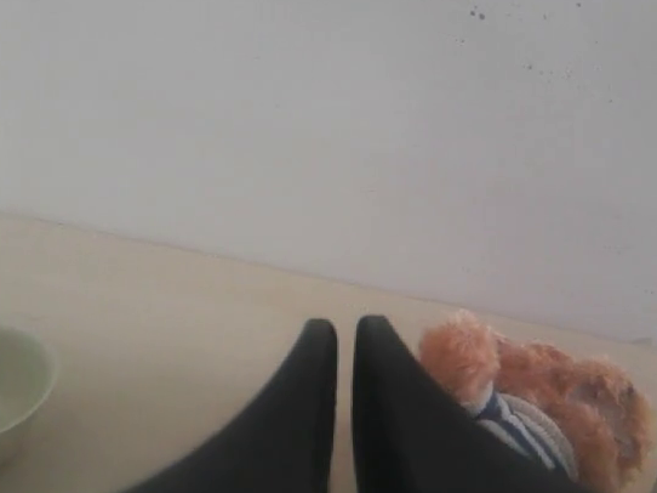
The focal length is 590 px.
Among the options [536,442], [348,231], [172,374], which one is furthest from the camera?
[348,231]

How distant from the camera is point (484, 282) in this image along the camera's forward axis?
0.70 metres

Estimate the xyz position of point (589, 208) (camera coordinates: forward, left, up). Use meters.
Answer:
(0.644, -0.285, 0.042)

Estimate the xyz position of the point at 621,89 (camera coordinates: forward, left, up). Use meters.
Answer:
(0.588, -0.293, 0.157)

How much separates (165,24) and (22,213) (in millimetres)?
304

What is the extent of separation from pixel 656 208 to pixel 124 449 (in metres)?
0.56

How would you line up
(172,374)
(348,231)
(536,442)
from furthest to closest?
1. (348,231)
2. (172,374)
3. (536,442)

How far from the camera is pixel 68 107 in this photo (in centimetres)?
68.6

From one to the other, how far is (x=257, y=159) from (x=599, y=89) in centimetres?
36.8

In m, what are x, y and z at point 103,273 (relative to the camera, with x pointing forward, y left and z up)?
(0.651, 0.240, -0.029)

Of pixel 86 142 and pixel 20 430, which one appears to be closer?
pixel 20 430

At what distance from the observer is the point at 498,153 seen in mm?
634

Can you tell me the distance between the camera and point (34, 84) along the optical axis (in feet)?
2.23

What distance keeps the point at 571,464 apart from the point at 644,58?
1.362 feet

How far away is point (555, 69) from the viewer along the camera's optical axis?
0.59m

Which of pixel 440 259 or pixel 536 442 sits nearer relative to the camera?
pixel 536 442

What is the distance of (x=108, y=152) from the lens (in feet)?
2.30

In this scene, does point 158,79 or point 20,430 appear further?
point 158,79

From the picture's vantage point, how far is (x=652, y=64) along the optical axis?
22.60 inches

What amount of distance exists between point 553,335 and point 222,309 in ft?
1.25

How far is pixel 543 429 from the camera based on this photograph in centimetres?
35.4

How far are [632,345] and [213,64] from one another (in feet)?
1.89

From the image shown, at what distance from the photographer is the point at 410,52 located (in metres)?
0.60
